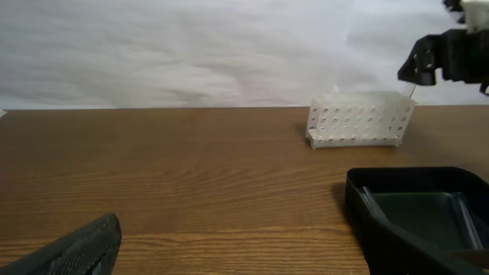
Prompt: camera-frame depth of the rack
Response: Approx. 45.3 cm

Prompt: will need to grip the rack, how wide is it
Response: Approx. 10.4 cm

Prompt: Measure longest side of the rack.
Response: Approx. 18.8 cm

